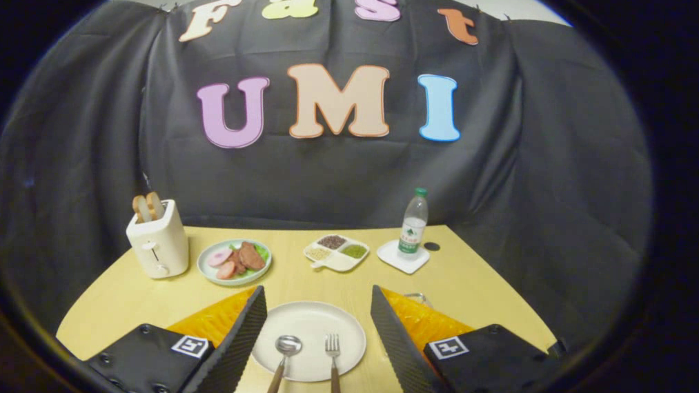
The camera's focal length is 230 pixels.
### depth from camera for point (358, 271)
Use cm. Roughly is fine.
58 centimetres

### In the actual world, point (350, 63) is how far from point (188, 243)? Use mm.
944 millimetres

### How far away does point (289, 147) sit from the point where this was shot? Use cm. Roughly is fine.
79 centimetres

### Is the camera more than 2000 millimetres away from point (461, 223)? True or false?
false

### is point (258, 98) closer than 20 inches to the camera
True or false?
false

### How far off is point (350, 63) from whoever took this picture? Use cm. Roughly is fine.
70 centimetres

